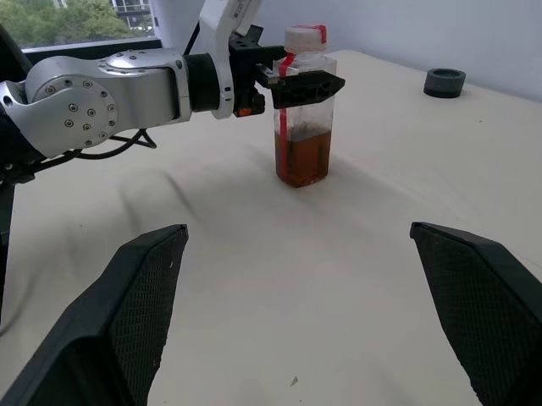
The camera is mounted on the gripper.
real length of the cap at <303, 38>, in centimetres? Format: JSON

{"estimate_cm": 3.7}

Width of the cap at <303, 38> please. [centimetres] Format: JSON

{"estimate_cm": 2.2}

Does the cap at <303, 38> or the bottle sit farther from the camera? Format: JSON

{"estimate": "bottle"}

